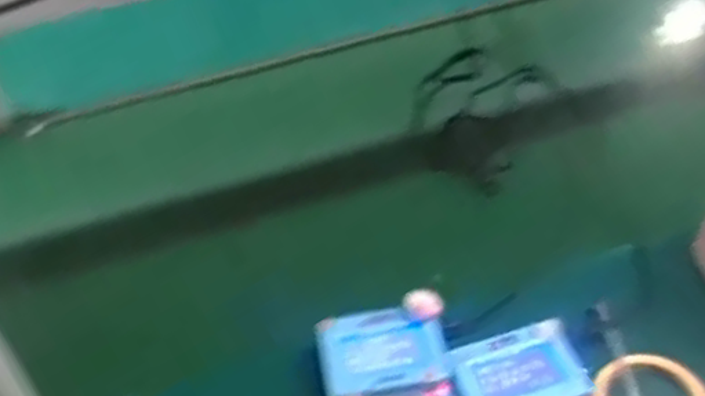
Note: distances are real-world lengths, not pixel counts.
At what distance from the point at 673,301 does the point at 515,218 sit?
0.615 ft

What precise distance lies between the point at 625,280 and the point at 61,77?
657 millimetres

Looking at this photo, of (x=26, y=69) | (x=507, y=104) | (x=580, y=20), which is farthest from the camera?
(x=580, y=20)

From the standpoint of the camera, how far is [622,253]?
0.86 meters

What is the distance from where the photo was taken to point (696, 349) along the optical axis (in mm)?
828

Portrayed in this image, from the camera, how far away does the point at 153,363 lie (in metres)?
0.88

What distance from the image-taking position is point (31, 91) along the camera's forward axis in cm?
101.3

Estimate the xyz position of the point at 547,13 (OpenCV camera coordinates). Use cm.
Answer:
(39.3, -37.2, 181.0)

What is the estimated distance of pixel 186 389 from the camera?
34.53 inches

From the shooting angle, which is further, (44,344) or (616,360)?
(44,344)

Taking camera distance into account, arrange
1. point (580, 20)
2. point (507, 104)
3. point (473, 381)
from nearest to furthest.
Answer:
point (473, 381) < point (507, 104) < point (580, 20)

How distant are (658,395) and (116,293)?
20.57 inches

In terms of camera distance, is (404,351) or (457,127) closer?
(404,351)

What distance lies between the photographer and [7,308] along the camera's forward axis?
0.87 m

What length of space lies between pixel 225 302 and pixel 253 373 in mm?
76

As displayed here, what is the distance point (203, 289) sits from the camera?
873 millimetres

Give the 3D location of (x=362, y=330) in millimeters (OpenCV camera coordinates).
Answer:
(8, 116, 757)

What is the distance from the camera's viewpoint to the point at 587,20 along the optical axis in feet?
5.79

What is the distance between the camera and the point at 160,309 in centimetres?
88.0

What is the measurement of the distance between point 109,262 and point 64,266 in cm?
4.6

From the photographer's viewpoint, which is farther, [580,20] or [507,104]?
[580,20]

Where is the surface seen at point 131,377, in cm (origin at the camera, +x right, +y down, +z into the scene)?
(-22.5, 18.3, 88.0)

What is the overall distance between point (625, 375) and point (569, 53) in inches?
48.26
